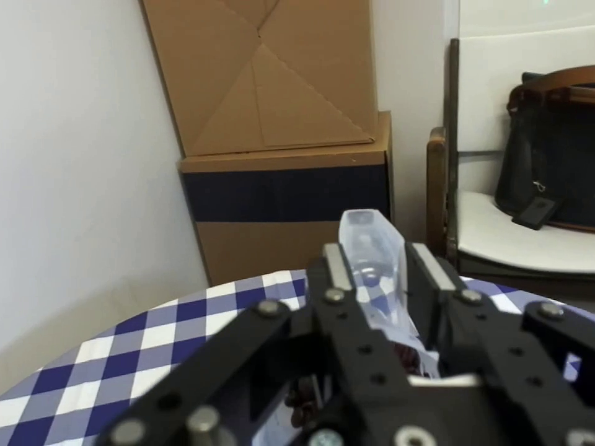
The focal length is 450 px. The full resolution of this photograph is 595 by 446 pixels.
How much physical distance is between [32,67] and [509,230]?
1.103 metres

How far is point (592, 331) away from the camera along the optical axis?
114mm

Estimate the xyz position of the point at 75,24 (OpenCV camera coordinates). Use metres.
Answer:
(-0.426, -0.381, 0.866)

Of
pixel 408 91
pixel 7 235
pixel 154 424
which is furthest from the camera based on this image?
pixel 408 91

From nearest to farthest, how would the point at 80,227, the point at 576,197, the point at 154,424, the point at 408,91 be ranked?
the point at 154,424 → the point at 80,227 → the point at 576,197 → the point at 408,91

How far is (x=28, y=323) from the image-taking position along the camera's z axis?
28.69 inches

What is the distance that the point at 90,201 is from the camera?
890 millimetres

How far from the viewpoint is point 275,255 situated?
53.81 inches

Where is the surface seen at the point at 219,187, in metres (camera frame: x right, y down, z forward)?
(-0.222, -0.102, 1.293)

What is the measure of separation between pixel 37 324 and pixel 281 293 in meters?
0.416

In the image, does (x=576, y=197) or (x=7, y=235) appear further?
(x=576, y=197)

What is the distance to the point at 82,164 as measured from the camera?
2.845ft

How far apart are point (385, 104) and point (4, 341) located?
3.704 ft

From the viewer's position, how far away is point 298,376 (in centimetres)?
12.1

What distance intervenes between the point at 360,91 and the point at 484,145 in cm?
49.9

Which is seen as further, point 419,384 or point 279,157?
point 279,157

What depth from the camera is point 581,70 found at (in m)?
1.135

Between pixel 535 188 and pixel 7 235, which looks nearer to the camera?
pixel 7 235

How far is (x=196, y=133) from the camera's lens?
49.40 inches

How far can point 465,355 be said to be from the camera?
11.5 centimetres

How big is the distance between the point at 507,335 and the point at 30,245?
31.26 inches

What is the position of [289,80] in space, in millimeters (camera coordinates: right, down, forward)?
(-22, -360, 1144)

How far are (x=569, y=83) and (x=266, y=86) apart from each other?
0.765 meters
